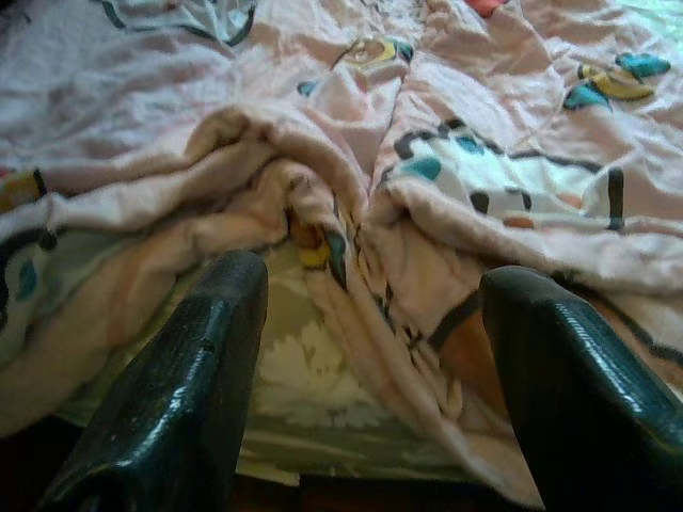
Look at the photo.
[request] Check whether the distance from the camera to the blanket at x=352, y=204 is below 0.6m. (yes/no)
[reply] Yes
[request] which is nearer, point x=98, y=163 or point x=524, y=453
Tell me briefly.
[reply] Point x=524, y=453, by the look of it.
[request] depth from camera for point x=222, y=176
Tell me briefly.
[reply] Roughly 0.299m from the viewpoint.
